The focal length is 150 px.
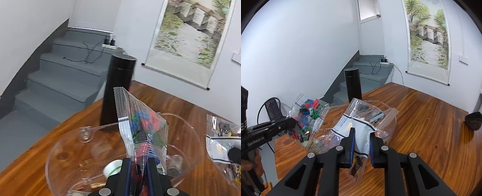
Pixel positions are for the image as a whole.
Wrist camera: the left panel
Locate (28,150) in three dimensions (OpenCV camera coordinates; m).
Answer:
(-0.224, 0.113, 0.302)

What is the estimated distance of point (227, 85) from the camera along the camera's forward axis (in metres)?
1.364

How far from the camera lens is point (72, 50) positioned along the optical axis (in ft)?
5.684

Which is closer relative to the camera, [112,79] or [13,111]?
[112,79]

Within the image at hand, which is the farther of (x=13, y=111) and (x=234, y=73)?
(x=13, y=111)

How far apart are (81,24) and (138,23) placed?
0.798 m

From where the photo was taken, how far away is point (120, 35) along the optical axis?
1.675 metres

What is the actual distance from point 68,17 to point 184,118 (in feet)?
6.632

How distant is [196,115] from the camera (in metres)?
0.645

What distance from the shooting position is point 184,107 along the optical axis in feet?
2.288

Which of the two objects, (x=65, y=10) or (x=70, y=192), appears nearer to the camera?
(x=70, y=192)

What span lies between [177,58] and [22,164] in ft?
5.222

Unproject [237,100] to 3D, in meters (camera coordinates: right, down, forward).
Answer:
(1.297, -0.016, 1.355)

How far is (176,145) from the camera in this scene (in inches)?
16.56

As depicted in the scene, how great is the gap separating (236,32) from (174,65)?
0.810 m

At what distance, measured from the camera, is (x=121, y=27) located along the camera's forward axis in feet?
5.372

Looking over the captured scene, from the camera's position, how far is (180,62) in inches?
59.50
